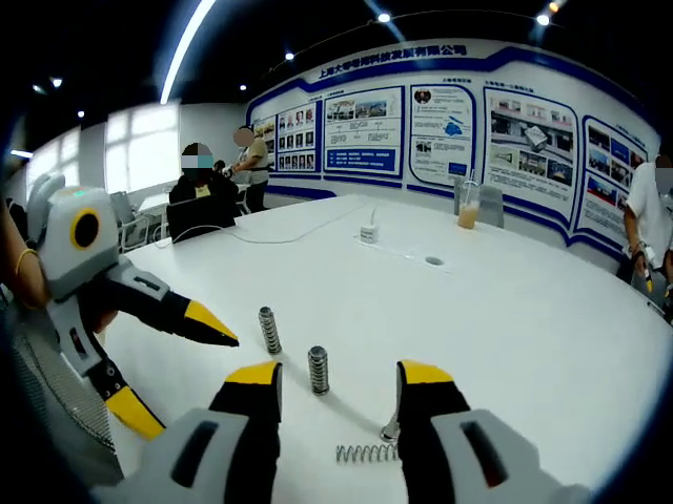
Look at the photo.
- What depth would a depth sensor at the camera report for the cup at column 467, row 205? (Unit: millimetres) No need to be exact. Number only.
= 683
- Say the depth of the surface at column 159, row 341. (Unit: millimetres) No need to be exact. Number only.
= 204
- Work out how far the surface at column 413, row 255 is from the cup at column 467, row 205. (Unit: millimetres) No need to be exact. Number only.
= 405
